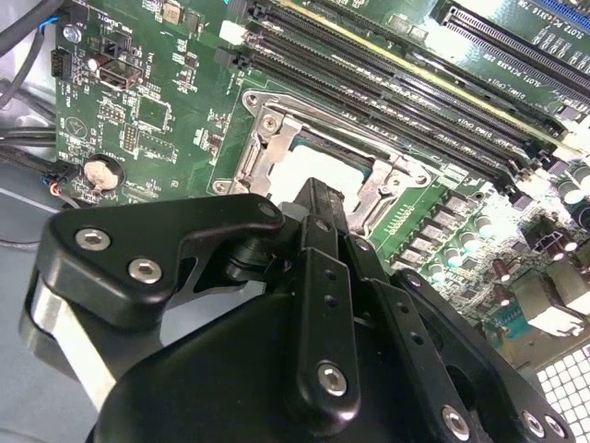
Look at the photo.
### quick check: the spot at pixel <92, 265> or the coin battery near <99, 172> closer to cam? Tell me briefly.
Going with the spot at pixel <92, 265>.

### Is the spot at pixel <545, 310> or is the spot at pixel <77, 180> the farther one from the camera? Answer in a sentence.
The farther one is the spot at pixel <77, 180>.

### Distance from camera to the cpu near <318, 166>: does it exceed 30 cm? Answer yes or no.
no

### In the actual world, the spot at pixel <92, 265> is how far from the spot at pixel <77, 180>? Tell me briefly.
Around 18.7 cm, point to point.

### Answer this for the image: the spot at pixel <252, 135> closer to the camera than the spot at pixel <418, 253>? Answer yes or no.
yes

